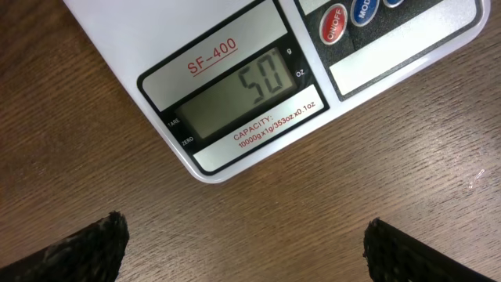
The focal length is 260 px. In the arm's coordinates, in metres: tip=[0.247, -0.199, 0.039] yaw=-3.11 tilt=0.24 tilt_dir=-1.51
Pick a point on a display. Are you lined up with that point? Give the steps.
Display: at (261, 81)
Where the gripper would land: (250, 183)
Offset right in the picture ≈ 0.005 m
Offset up in the picture ≈ 0.055 m
Picture right, in the arm's axes = (cos(yaw), sin(yaw)) = (cos(-3.11), sin(-3.11)) = (-1.000, -0.032)
Picture up, in the arm's axes = (-sin(yaw), cos(yaw)) = (0.032, -1.000)
Move = offset right * picture right + offset up * picture up = 0.005 * (-1.000, -0.032) + 0.055 * (0.032, -1.000) = (-0.003, -0.055) m
New position = tip + move = (0.247, -0.199) + (-0.003, -0.055) = (0.244, -0.254) m
Distance to move = sqrt((-0.003)^2 + (-0.055)^2) = 0.055 m
Lined up (within 0.02 m)? 0.055 >= 0.02, so no
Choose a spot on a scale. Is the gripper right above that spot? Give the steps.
Scale: at (240, 71)
Where the gripper would land: (250, 183)
Offset right in the picture ≈ -0.004 m
Offset up in the picture ≈ 0.059 m
Picture right, in the arm's axes = (cos(yaw), sin(yaw)) = (cos(-3.11), sin(-3.11)) = (-1.000, -0.032)
Picture up, in the arm's axes = (-sin(yaw), cos(yaw)) = (0.032, -1.000)
Move = offset right * picture right + offset up * picture up = -0.004 * (-1.000, -0.032) + 0.059 * (0.032, -1.000) = (0.006, -0.059) m
New position = tip + move = (0.247, -0.199) + (0.006, -0.059) = (0.253, -0.258) m
Distance to move = sqrt(0.006^2 + (-0.059)^2) = 0.059 m
Lined up (within 0.02 m)? 0.059 >= 0.02, so no
